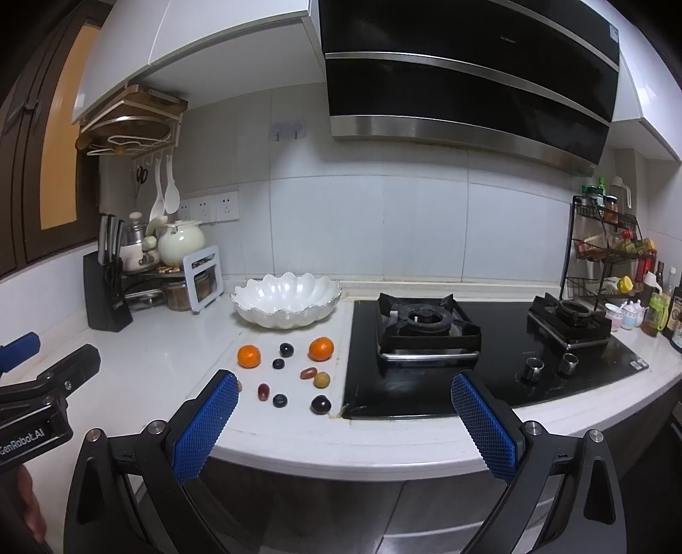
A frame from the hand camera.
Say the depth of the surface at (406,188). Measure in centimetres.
69
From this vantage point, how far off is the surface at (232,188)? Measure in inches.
29
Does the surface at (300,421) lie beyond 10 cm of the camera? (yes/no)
Yes
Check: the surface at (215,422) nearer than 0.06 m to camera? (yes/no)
No
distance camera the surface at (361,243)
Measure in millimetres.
762
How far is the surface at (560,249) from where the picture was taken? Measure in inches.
28
